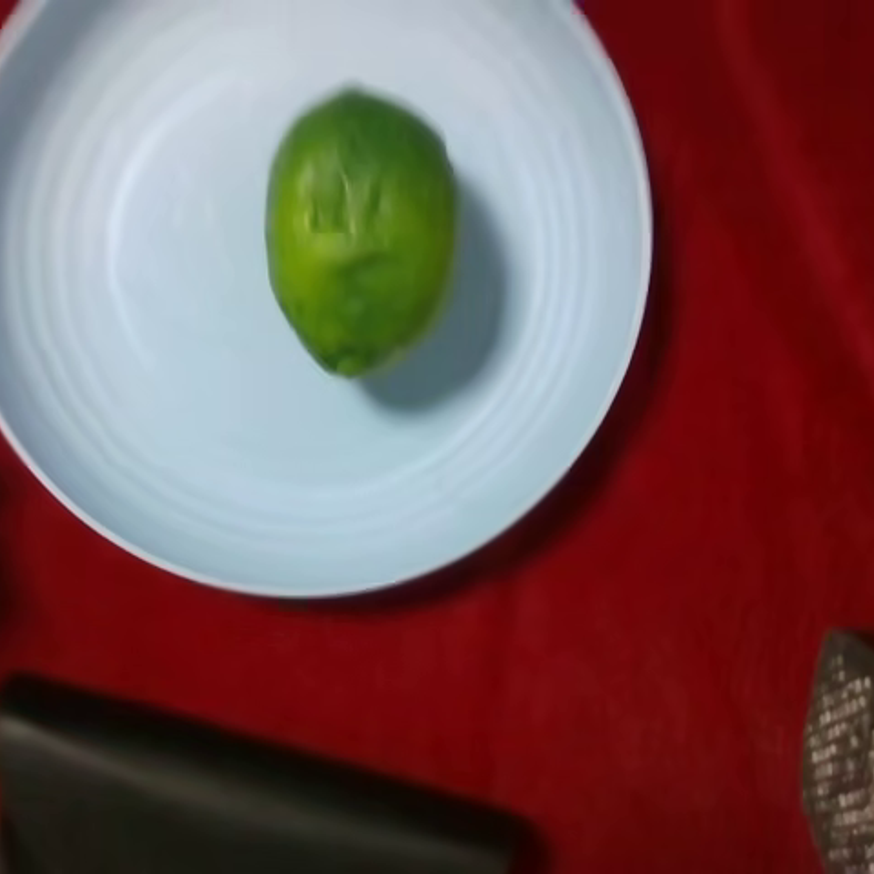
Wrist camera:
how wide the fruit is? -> 5.7 cm.
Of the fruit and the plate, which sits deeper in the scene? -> The plate.
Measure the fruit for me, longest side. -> 8.6 cm.
